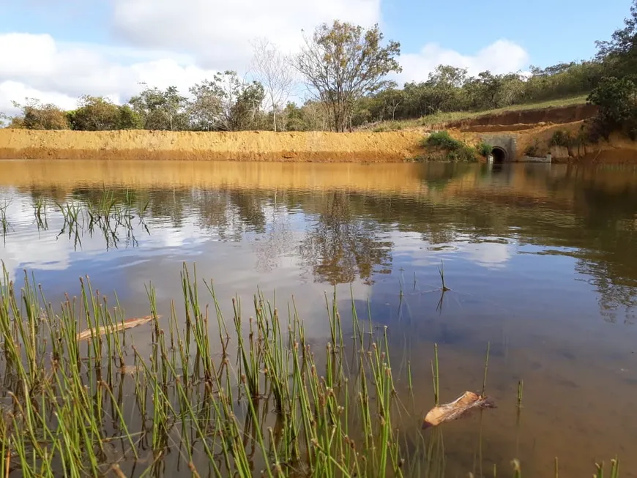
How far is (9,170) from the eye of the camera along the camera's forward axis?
67.2ft

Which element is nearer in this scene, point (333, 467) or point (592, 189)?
point (333, 467)

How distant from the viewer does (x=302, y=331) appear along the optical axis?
3.21 metres

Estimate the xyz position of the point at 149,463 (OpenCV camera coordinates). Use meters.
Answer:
(-0.85, 1.13, 2.20)

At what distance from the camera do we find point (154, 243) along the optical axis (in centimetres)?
677

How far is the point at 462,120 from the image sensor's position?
39.9 meters

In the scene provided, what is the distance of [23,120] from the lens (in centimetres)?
3962

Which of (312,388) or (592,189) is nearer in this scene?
(312,388)

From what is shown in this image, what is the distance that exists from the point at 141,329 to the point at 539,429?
119 inches

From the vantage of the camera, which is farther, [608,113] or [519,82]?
[519,82]

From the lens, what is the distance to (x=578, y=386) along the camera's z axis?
288 centimetres

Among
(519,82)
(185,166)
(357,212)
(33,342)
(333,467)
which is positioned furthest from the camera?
(519,82)

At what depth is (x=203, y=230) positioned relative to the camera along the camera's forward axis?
7852 mm

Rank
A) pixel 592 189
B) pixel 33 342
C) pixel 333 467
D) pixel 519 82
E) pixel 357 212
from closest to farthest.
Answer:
1. pixel 333 467
2. pixel 33 342
3. pixel 357 212
4. pixel 592 189
5. pixel 519 82

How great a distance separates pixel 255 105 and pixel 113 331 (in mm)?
38151

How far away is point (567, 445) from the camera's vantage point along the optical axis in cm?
234

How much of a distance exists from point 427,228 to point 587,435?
5.90m

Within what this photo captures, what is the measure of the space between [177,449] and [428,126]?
4086cm

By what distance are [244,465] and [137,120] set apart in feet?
143

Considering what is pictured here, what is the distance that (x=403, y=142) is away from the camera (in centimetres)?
3384

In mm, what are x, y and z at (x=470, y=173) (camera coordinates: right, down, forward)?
(7911, -3431, 22781)

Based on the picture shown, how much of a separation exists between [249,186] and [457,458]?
13.9 metres

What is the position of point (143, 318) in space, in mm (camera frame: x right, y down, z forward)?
(-1570, 708, 3918)
